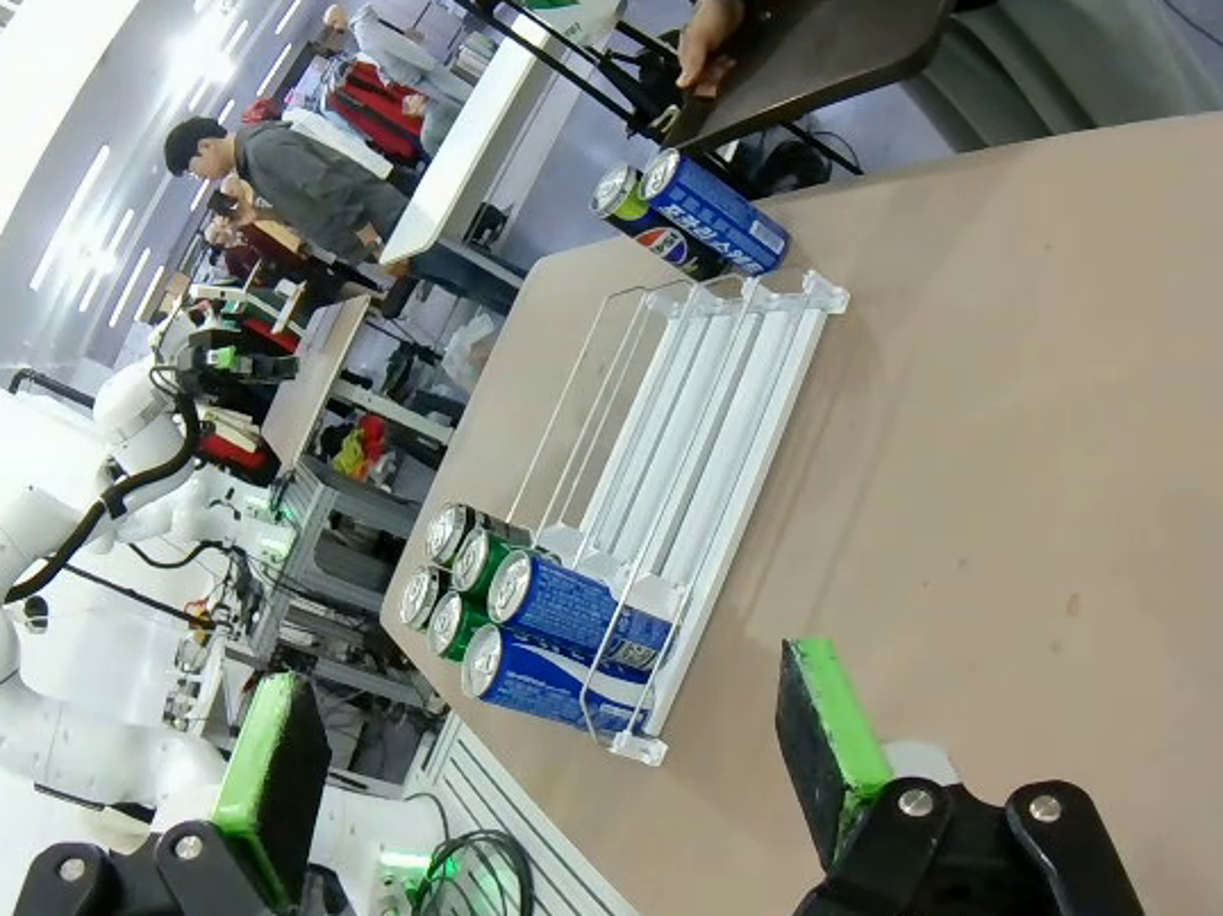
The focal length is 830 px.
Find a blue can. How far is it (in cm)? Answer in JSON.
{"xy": [683, 189], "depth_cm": 64.0}
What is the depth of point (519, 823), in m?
0.922
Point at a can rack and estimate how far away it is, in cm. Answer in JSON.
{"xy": [658, 483], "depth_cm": 69.9}
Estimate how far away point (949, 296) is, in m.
0.507
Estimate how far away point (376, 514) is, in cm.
282.3
